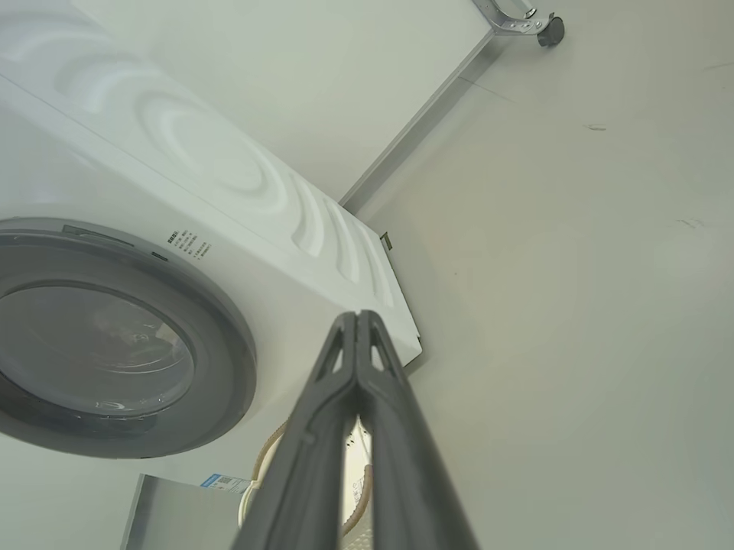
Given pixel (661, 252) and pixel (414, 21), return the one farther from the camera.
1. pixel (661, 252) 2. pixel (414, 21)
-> 2
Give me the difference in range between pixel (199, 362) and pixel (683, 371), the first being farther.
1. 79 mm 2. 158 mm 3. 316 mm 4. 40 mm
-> 2
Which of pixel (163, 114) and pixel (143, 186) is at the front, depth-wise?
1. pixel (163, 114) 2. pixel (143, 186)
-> 2
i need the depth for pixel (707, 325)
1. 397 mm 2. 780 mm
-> 1
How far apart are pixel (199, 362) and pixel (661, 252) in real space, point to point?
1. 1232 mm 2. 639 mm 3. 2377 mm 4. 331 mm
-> 2
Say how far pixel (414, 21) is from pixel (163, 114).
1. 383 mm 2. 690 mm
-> 2
